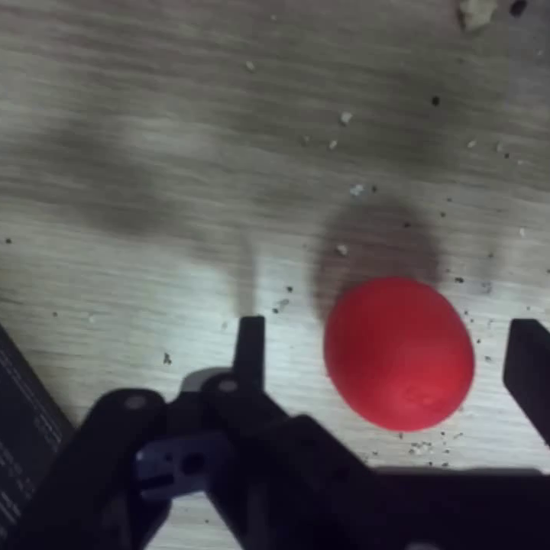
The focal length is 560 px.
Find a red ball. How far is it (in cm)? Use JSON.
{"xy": [399, 356], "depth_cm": 14.7}
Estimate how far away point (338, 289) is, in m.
0.18
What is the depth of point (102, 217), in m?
0.16
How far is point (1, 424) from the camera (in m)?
0.15
